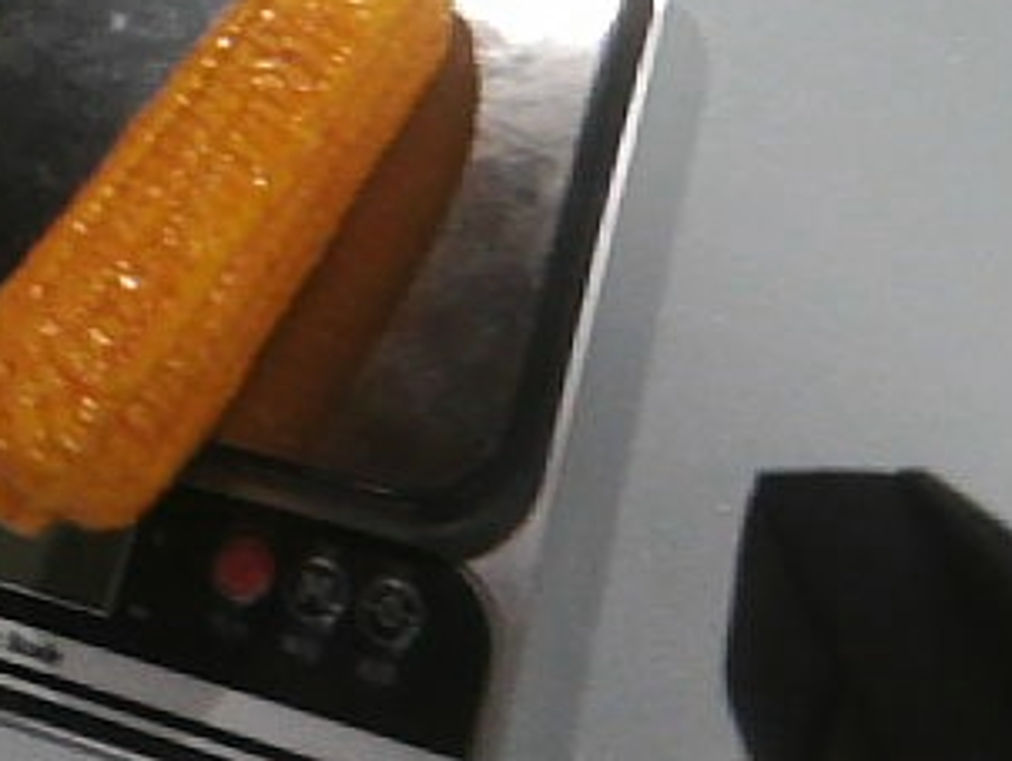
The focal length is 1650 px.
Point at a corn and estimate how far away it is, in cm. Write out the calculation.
Location: (95, 367)
Edges: (119, 145), (301, 287)
Span in pixels = sqrt((301 - 119)^2 + (287 - 145)^2) = 231 px
Actual span ≈ 4.2 cm
Depth = focal length * actual span / span in pixels = 1650 * 4.2 / 231 = 30.0 cm
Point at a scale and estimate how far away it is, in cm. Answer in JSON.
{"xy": [289, 641], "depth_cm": 30.0}
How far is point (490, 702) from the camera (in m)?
0.287
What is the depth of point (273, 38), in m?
0.296
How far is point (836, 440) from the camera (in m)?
0.315
